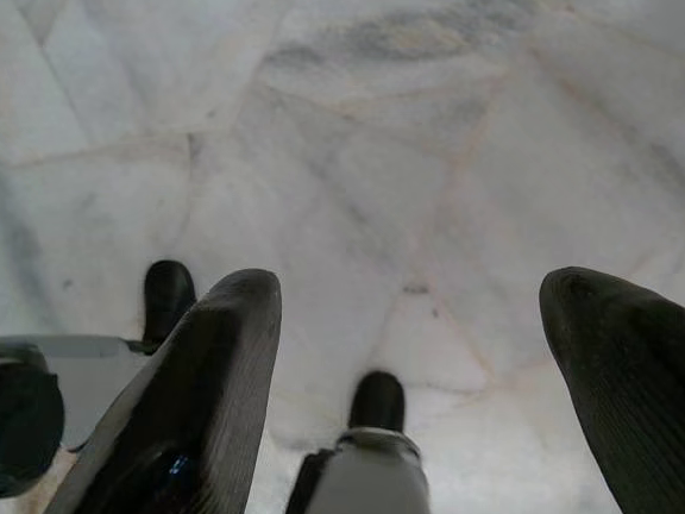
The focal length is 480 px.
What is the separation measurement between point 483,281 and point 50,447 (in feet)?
1.634

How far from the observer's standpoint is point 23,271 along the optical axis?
67.4cm

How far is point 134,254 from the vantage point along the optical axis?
663mm

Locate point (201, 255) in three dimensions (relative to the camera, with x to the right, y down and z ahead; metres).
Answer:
(-0.192, -0.004, 0.654)

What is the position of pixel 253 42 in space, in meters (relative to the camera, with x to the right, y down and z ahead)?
(-0.126, -0.305, 0.670)

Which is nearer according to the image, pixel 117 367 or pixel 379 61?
pixel 117 367

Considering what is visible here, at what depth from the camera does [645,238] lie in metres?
0.620

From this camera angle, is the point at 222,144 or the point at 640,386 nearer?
the point at 640,386

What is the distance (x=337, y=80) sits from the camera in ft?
2.158

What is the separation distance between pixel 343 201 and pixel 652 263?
1.352 ft

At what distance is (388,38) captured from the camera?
25.87 inches

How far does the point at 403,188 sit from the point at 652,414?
23.16 inches

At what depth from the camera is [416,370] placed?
24.64 inches

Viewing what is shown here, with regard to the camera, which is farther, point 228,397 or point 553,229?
point 553,229

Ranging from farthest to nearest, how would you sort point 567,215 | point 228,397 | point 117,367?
point 567,215, point 117,367, point 228,397

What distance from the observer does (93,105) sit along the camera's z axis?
685mm

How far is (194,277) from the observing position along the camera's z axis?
0.652 meters

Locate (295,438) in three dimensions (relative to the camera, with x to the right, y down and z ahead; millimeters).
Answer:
(-61, 235, 629)

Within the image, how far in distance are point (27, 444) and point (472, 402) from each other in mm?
490

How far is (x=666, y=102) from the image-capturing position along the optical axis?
24.83 inches

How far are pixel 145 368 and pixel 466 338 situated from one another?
59.7 cm

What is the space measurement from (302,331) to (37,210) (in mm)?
418

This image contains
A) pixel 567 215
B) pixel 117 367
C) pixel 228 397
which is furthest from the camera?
pixel 567 215
